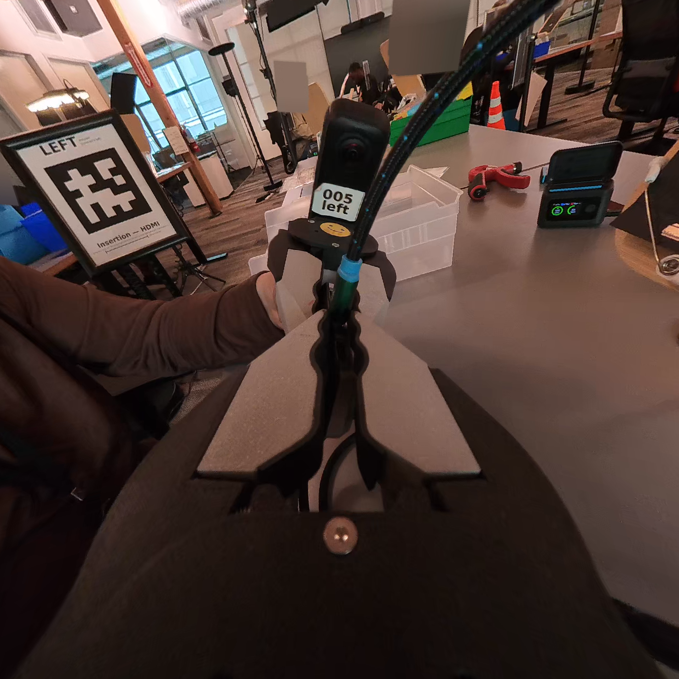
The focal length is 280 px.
Is the table at (551, 330) less than 0.2 m out from the lens? no
Depth to the surface at (58, 166), please. Reply in plain English. Its depth is about 0.63 m.
What distance is the surface at (581, 3) from the camera at? Reply in plain English. It's roughly 4.01 m from the lens.
